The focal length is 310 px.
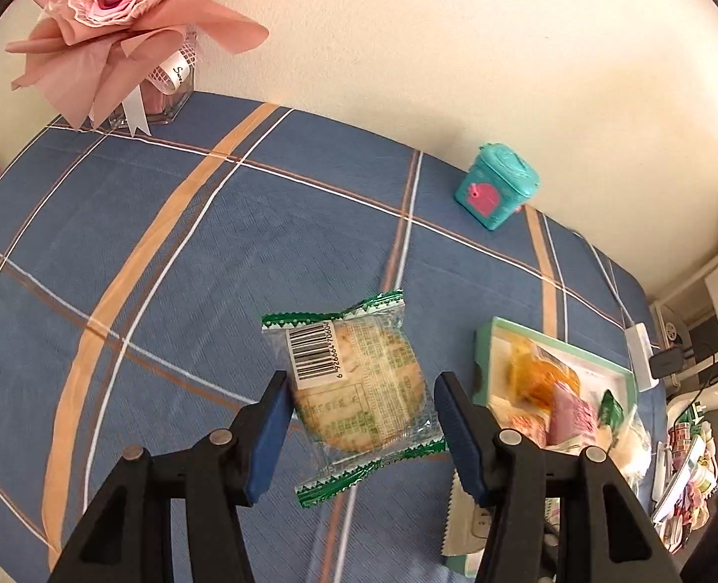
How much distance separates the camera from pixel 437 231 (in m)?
0.330

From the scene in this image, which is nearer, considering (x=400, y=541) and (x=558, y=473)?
(x=558, y=473)

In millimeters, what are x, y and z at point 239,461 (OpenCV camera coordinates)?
(-31, 44, 67)

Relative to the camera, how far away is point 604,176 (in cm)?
35.1

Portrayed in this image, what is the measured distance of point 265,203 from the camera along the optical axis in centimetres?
28.3

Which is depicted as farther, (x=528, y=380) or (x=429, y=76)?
(x=429, y=76)

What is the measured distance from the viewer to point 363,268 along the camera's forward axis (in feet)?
0.915

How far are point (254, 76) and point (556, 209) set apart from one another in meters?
0.518

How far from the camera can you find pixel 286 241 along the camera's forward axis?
27.2 centimetres

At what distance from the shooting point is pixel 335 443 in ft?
0.312

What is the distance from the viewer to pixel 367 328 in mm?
114

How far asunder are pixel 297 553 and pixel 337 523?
0.038 metres

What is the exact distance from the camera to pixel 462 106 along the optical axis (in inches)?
13.53

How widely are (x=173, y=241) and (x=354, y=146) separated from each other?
249 mm

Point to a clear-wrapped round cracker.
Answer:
(364, 387)

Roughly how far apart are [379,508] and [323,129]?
0.425 meters

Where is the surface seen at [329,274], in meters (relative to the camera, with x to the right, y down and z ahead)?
(-0.025, -0.015, 0.267)
